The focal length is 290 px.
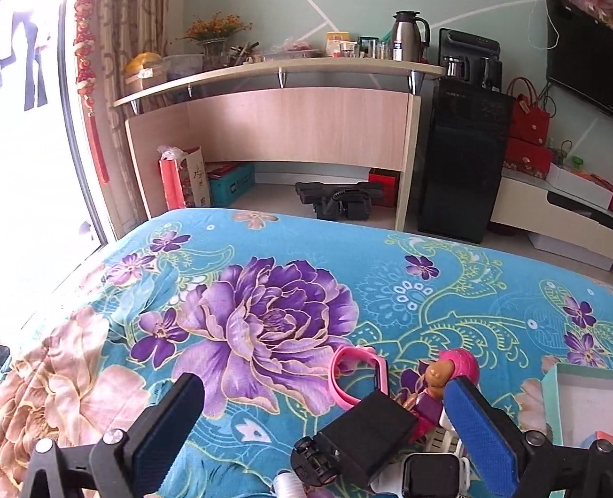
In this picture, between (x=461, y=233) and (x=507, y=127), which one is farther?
(x=461, y=233)

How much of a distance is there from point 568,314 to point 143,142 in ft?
5.242

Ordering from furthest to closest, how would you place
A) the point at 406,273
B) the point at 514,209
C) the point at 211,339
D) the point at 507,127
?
the point at 514,209 → the point at 507,127 → the point at 406,273 → the point at 211,339

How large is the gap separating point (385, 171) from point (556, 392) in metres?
1.379

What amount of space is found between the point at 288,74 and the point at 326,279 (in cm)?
145.7

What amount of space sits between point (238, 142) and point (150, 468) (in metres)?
1.605

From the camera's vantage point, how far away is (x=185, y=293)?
0.315 meters

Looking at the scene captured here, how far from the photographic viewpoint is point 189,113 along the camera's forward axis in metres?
1.451

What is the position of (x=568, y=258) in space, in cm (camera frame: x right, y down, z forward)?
(140.7, -1.5, 108.2)

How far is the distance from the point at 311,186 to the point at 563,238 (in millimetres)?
1292

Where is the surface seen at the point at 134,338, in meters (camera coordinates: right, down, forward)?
(-0.183, 0.086, 0.254)

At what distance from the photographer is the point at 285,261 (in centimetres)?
36.1

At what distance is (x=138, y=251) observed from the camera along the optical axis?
0.394 m

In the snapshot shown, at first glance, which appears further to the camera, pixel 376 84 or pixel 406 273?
pixel 376 84

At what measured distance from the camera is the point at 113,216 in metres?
1.258

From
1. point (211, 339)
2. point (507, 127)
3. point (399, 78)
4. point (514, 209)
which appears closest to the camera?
point (211, 339)

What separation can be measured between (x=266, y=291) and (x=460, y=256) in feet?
0.847

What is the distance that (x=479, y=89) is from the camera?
842 millimetres

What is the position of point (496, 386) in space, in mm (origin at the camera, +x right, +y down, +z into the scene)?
(174, 119, 198)

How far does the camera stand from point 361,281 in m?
0.323

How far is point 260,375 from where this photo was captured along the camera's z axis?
225 mm

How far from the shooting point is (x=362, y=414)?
14.6cm
